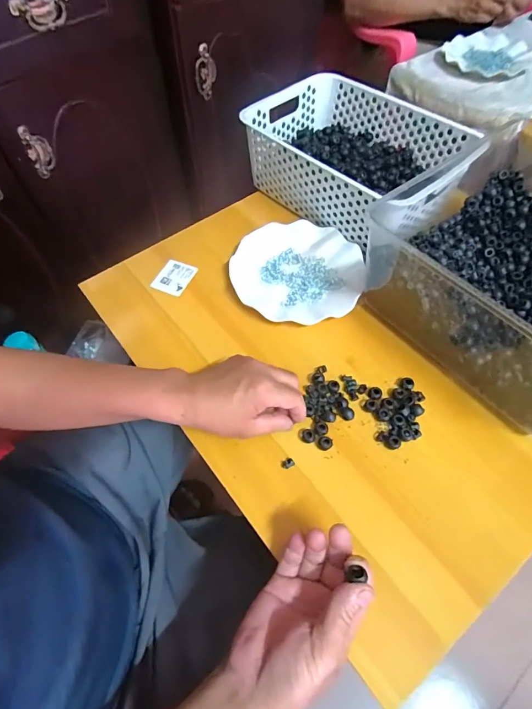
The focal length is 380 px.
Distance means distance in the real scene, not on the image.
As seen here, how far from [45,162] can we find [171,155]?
26.7 cm

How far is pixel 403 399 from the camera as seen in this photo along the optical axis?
1.458 ft

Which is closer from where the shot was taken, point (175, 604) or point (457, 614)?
point (457, 614)

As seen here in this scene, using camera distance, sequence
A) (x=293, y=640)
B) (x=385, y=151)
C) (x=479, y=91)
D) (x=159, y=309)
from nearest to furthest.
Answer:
(x=293, y=640) < (x=159, y=309) < (x=385, y=151) < (x=479, y=91)

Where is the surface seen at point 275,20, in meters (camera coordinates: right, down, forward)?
(0.020, -0.873, 1.025)

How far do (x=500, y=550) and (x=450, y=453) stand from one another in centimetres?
9.9

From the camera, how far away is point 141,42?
0.67 m

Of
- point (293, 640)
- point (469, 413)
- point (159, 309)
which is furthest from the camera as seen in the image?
point (159, 309)

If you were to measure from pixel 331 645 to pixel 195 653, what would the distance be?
197 millimetres

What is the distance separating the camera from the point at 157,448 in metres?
0.50

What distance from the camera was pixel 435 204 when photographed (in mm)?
543

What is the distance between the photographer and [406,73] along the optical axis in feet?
2.91

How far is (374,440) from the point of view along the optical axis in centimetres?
42.6

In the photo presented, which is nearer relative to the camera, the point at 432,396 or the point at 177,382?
the point at 177,382

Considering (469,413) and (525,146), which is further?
(525,146)

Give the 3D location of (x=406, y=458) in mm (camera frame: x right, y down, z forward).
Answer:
(150, 114, 417)

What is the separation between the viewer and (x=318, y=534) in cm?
31.6

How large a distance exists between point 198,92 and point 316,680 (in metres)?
0.92

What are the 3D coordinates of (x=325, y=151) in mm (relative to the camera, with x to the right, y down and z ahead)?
(95, -332, 640)

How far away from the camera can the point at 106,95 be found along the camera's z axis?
69.9 centimetres

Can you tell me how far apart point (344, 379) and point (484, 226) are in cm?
29.7

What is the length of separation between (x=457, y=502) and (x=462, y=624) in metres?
0.11

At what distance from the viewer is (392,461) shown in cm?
41.5
